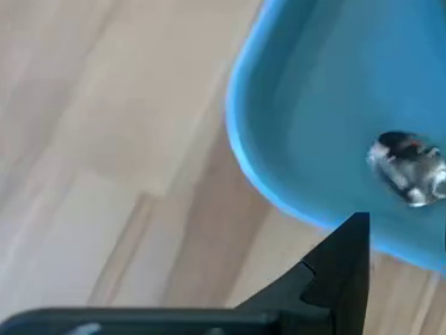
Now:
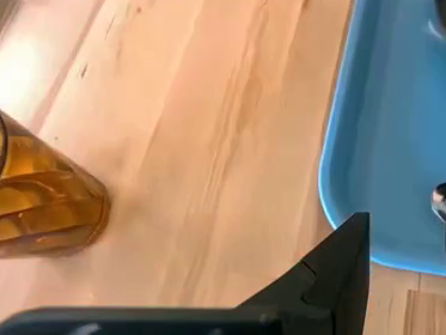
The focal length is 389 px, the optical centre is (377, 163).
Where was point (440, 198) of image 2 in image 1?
[384, 151]
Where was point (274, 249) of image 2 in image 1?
[152, 156]
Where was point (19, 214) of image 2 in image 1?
out of view
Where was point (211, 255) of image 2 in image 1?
[56, 142]
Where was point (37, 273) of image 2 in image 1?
out of view
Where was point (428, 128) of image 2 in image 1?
[398, 55]
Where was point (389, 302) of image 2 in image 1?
[286, 255]
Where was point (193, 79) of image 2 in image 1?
out of view
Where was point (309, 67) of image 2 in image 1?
out of view
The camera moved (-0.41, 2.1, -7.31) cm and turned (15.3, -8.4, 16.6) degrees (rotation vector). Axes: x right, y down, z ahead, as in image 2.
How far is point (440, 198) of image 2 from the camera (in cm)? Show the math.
In image 1: (384, 151)
Lens distortion: small
Without the rotation = (384, 151) rotated by (-15.3, 8.4, -16.6) degrees = (454, 246)
Parallax in y = 246 - 198 = 48 px
Pixels from centre = 246 - 163 = 83 px
Depth = (focal length * move down - pixels from centre * move ahead) / parallax = (389 * 2.1 - 83 * (-7.31)) / 48 = (816.9 - (-606.73)) / 48 = 1423.63 / 48 = 29.7 cm
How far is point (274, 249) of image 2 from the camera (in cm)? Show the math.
In image 1: (152, 156)
Lens distortion: small
Without the rotation = (152, 156) rotated by (-15.3, 8.4, -16.6) degrees = (235, 314)
Parallax in y = 314 - 249 = 65 px
Pixels from centre = 314 - 163 = 151 px
Depth = (focal length * move down - pixels from centre * move ahead) / parallax = (389 * 2.1 - 151 * (-7.31)) / 65 = (816.9 - (-1103.81)) / 65 = 1920.71 / 65 = 29.5 cm
